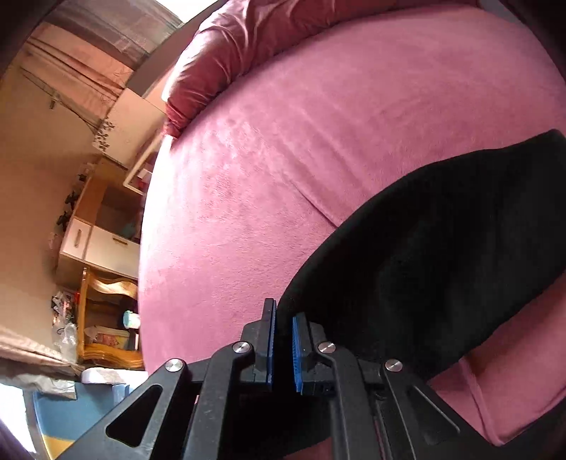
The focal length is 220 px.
**Question:** Can you tell how far the spot at (222, 356) is from the camera?
**Answer:** roughly 7.0 centimeters

**Question:** Can you tell how far the spot at (114, 321) is from the camera?
**Answer:** roughly 118.7 centimeters

**Question:** Can you tell how far the spot at (403, 408) is from the camera?
**Answer:** roughly 4.3 centimeters

**Question:** Can you tell how far the spot at (355, 182) is from the camera?
**Answer:** roughly 23.8 centimeters

**Question:** Can you tell how far the spot at (259, 153) is from the camera?
**Answer:** roughly 35.9 centimeters

**Question:** Can you tell how far the spot at (192, 212) is from the camera?
**Answer:** roughly 41.8 centimeters

**Question:** Report the depth value at the spot at (241, 93).
**Answer:** roughly 52.3 centimeters

